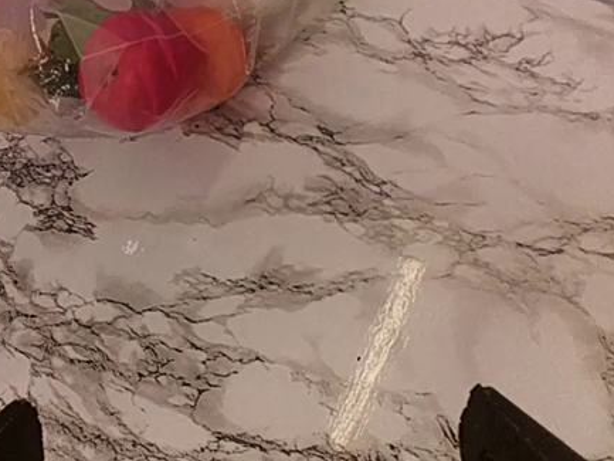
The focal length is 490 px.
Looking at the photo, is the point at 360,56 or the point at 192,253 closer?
the point at 192,253

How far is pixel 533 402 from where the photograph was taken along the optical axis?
9.47 inches

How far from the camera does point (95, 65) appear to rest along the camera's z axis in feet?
0.816

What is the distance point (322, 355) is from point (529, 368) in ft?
0.386

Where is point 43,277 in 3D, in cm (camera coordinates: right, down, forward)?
(-19.1, 3.8, 32.1)

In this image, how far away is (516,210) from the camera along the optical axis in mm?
280

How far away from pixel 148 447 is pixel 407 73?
11.79 inches

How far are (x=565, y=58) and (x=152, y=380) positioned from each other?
357mm

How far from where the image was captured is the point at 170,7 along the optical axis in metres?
0.265

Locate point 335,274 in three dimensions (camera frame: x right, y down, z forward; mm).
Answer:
(17, 26, 287)

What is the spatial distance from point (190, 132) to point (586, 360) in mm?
301

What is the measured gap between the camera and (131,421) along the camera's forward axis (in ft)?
0.897

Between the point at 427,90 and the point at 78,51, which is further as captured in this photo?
the point at 427,90

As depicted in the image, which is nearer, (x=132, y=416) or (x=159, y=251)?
(x=132, y=416)

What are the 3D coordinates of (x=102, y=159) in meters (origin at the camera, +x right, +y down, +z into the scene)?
(-0.156, -0.053, 0.349)

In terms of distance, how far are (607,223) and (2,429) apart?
1.023ft

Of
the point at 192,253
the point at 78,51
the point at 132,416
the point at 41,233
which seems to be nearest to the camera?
the point at 78,51

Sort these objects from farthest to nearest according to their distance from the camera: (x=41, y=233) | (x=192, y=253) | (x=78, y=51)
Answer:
1. (x=41, y=233)
2. (x=192, y=253)
3. (x=78, y=51)

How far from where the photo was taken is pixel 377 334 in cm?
27.1

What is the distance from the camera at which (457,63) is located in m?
0.324

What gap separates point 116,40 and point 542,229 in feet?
0.889

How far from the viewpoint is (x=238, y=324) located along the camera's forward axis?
0.286 metres

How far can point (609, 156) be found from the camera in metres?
0.279
